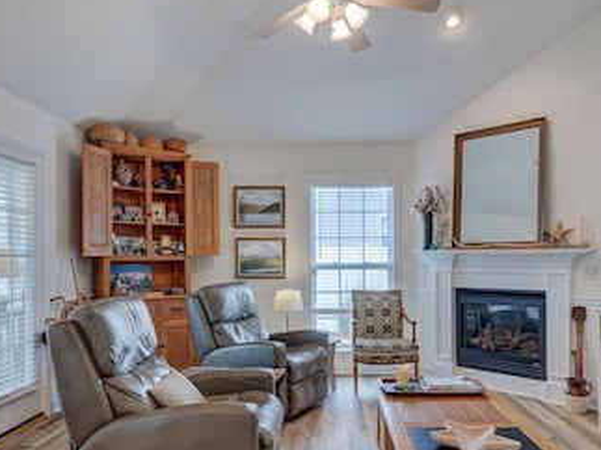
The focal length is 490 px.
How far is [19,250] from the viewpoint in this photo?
3836mm

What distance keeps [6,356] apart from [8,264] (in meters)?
0.66

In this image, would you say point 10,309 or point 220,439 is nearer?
point 220,439

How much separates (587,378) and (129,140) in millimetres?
4748

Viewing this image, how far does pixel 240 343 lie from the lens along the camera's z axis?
13.4 feet

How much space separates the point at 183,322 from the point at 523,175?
3566 mm

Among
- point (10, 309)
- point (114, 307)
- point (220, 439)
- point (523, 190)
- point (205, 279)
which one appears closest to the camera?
point (220, 439)

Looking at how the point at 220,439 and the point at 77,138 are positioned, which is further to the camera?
the point at 77,138

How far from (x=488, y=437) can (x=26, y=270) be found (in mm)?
3526

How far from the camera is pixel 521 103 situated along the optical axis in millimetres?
4560

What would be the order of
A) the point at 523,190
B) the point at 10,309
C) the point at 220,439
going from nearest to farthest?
the point at 220,439 < the point at 10,309 < the point at 523,190

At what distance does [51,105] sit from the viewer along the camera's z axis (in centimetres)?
422

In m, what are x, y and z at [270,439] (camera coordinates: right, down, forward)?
(-0.13, 0.99, 2.18)

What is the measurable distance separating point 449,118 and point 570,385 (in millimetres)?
2839

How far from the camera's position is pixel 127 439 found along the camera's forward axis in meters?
2.12

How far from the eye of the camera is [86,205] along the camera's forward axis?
447 centimetres

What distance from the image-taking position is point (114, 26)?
3725mm

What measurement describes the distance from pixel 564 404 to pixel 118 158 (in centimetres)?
474

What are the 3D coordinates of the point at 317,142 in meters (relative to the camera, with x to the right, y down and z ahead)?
(0.21, -0.90, 5.63)

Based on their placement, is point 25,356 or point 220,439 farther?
point 25,356

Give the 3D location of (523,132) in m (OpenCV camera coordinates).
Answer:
(2.07, -0.83, 4.48)

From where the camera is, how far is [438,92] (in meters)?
4.87

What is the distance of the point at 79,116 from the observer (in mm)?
4581
